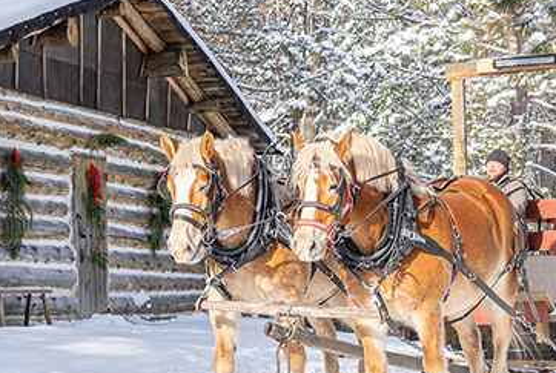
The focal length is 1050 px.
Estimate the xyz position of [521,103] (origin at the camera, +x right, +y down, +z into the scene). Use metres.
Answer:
(5.48, -1.87, 23.34)

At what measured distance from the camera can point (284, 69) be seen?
2458 cm

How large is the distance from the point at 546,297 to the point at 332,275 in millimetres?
2132

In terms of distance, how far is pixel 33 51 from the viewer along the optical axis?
51.2 ft

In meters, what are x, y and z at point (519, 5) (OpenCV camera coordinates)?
(2.57, -1.93, 11.02)

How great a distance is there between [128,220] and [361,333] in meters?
11.4

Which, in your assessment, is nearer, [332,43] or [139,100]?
[139,100]

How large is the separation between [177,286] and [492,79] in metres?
7.54

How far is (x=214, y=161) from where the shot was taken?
277 inches

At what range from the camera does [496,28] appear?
12.7m

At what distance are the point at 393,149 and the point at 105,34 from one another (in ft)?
29.5

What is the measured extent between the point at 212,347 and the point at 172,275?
18.5ft

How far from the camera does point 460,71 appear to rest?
1046 centimetres

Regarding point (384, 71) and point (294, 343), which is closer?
point (294, 343)

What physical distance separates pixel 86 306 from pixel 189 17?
36.3 feet

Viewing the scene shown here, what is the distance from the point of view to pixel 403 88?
23830mm

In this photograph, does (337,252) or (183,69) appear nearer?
(337,252)

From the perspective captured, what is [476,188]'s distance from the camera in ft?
26.9

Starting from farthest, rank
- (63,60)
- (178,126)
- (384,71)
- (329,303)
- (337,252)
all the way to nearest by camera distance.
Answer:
(384,71)
(178,126)
(63,60)
(329,303)
(337,252)

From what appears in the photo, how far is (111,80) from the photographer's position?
17.2 metres

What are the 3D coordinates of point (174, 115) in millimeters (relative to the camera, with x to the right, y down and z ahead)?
(-1848, -1265, 19040)

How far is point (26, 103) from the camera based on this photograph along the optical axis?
602 inches

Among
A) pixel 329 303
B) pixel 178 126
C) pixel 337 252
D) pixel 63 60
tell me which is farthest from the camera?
pixel 178 126
